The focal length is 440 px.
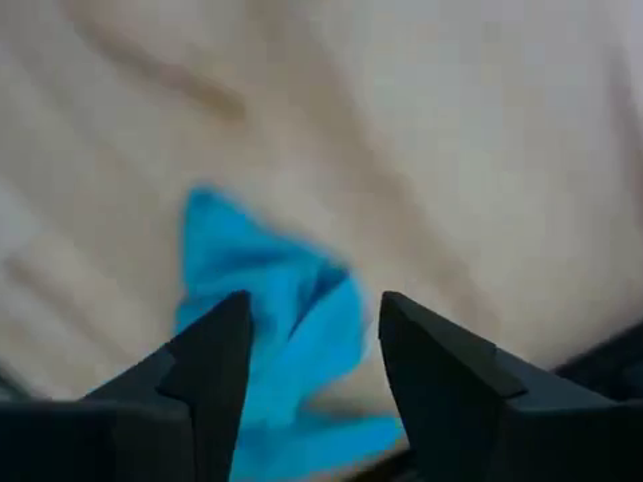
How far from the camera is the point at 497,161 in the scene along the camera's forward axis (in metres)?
0.275

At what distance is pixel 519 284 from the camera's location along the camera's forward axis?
12.45 inches

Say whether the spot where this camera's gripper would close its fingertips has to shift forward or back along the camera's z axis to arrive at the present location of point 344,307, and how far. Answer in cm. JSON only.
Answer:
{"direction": "forward", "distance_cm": 16.8}

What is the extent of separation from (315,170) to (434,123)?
7.5 centimetres

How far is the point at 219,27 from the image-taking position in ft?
0.730

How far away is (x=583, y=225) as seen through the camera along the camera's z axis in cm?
30.3

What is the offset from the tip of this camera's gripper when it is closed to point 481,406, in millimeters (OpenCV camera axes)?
(21, 5, -45)

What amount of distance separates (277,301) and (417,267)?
106mm

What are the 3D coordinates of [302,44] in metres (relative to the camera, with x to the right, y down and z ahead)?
(-0.011, -0.105, 0.232)

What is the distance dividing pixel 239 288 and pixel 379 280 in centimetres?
10.1

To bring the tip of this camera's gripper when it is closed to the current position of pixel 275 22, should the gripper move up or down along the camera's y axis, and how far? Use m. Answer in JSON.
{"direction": "up", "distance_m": 0.133}

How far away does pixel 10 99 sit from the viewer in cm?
22.2

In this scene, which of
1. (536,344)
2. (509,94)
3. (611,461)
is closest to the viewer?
(611,461)

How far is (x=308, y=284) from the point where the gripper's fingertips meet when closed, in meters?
0.157

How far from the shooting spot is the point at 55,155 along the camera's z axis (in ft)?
0.778

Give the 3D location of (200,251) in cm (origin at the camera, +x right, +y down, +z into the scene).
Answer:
(-7.3, 0.6, 25.6)

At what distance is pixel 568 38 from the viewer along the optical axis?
25.0 cm

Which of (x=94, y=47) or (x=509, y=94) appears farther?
(x=509, y=94)

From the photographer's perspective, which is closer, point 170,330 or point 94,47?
point 94,47

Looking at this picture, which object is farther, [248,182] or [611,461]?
[248,182]

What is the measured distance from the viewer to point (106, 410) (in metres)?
0.035

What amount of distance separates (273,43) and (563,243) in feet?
0.753

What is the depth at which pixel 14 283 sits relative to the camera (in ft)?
0.873

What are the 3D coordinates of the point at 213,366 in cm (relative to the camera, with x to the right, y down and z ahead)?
(-1.7, 2.0, 6.7)

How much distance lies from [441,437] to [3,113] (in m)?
0.266

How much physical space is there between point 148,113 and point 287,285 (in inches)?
4.91

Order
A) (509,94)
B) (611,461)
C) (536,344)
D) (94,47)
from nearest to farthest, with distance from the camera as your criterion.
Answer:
(611,461)
(94,47)
(509,94)
(536,344)
